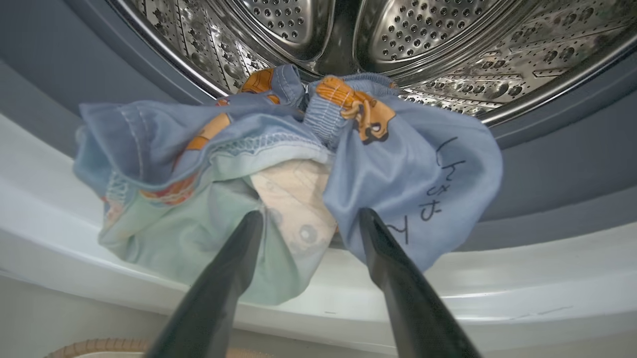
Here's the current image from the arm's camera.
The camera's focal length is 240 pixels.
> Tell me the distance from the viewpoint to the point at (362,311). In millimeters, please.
185 millimeters
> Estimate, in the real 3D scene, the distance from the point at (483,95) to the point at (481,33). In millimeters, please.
124 millimeters
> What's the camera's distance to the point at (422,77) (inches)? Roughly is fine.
16 inches
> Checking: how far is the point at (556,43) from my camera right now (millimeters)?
261 millimeters
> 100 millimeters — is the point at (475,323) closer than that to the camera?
no
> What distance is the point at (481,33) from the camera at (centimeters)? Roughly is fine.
36 centimeters
